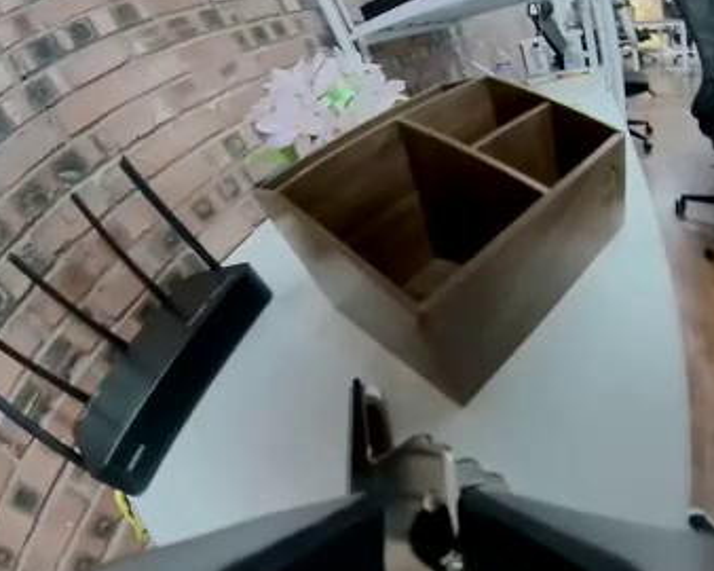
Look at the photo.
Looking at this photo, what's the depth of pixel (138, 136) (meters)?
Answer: 0.453 m or so.
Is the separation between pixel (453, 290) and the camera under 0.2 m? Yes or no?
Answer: Yes.
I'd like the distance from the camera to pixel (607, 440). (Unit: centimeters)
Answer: Roughly 10.2 cm from the viewpoint.
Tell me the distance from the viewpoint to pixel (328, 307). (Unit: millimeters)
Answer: Roughly 284 mm.
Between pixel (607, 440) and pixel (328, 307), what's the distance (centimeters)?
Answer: ~23.0 cm
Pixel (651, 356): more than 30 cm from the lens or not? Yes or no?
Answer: No.
